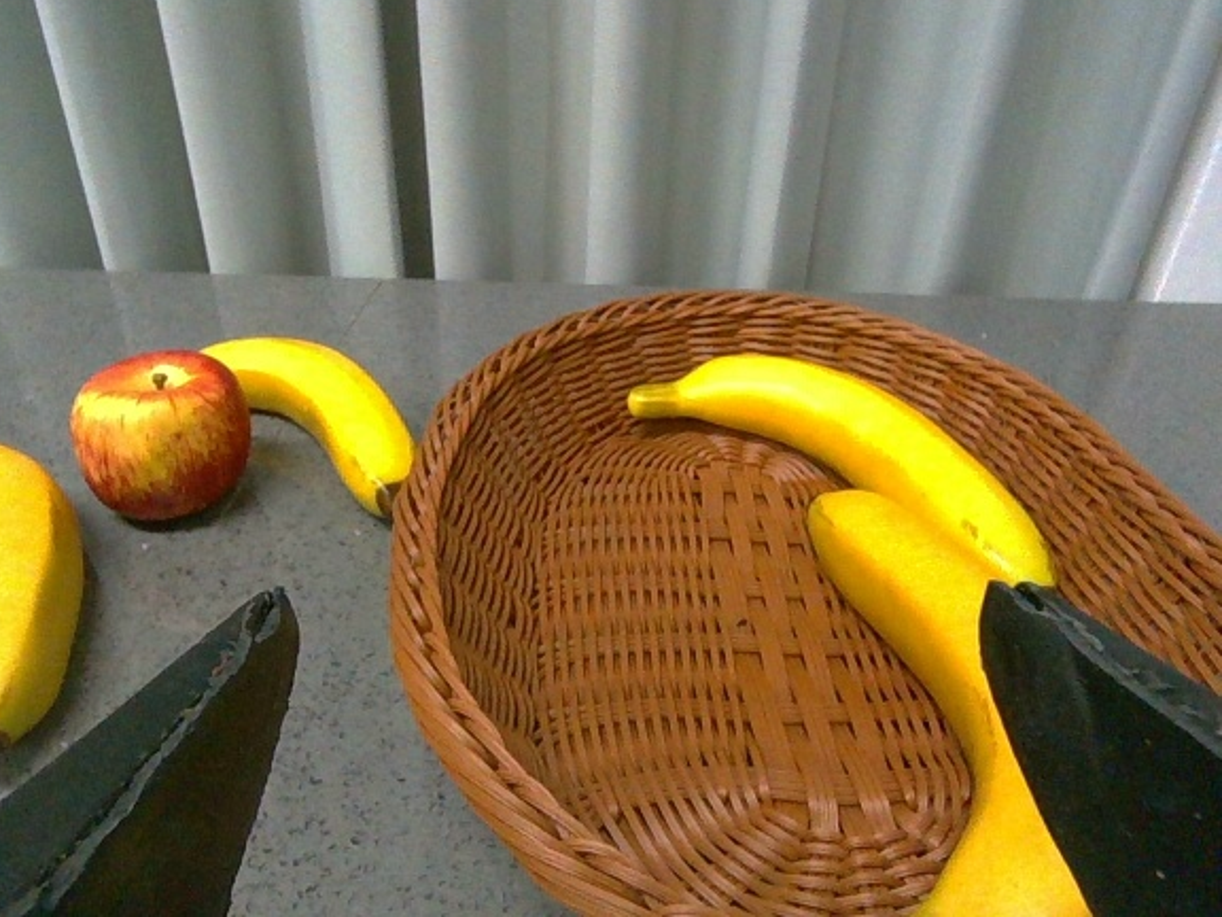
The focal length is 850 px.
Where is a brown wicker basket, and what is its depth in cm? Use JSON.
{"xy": [658, 703], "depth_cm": 27.6}
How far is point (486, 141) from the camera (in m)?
0.602
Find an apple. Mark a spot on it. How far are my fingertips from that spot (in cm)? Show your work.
Where the fingertips would meet: at (611, 608), depth ≈ 10.0 cm
Apple: at (164, 417), depth ≈ 34.5 cm
Ahead = object depth − fingertip depth = 34.5 − 10.0 = 24.5 cm
Right of the fingertips ≈ -16.4 cm
Down from the fingertips ≈ -2.3 cm
Total distance = √(ahead² + right² + down²) = √(24.5² + (-16.4)² + (-2.3)²) = 29.6 cm
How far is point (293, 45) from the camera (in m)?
0.602
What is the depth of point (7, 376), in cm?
49.5
